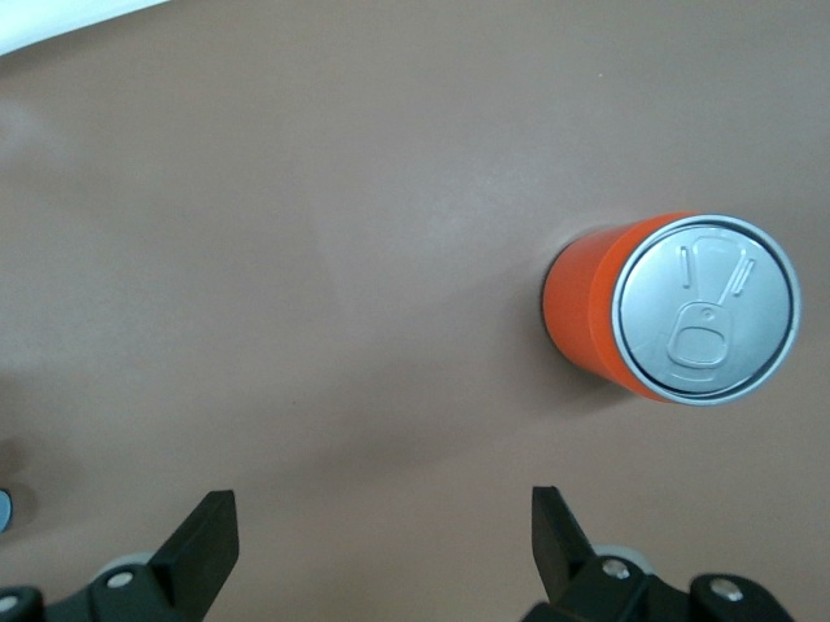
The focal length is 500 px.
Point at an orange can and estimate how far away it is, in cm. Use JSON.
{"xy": [672, 305], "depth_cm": 42.8}
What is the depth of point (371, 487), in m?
0.648
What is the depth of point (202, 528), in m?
0.127
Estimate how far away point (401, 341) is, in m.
0.634
